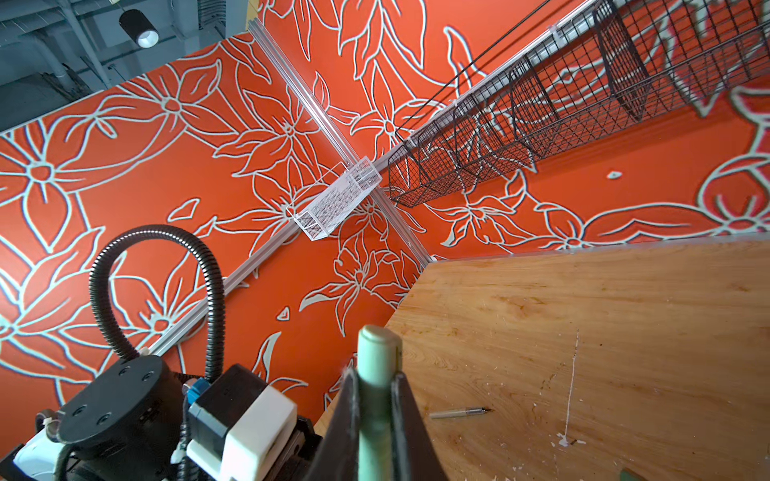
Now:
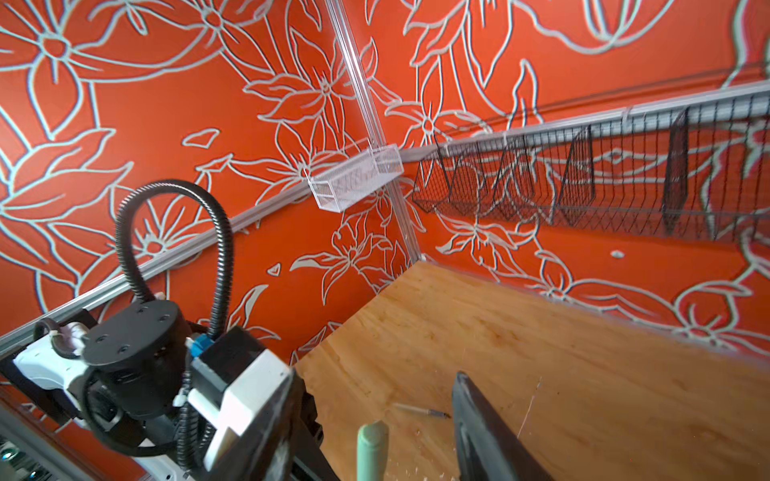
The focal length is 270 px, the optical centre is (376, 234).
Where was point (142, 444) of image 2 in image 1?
moved
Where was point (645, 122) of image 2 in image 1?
[575, 27]
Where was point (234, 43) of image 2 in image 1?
[195, 119]
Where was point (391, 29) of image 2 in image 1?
[328, 56]
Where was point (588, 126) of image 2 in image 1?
[525, 57]
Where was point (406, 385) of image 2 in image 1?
[438, 390]
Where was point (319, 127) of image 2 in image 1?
[292, 167]
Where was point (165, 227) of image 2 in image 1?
[168, 302]
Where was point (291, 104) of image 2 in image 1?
[260, 154]
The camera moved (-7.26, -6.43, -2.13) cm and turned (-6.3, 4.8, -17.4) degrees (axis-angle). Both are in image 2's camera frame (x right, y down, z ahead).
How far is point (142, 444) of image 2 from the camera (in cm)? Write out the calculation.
Match in image 1: it moved, so can't triangulate
Estimated depth ≈ 21.8 cm
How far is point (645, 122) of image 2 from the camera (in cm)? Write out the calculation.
Match in image 1: (575, 27)
Lens distortion: small, but non-square pixels can throw off triangulation
Estimated depth ≈ 39.1 cm
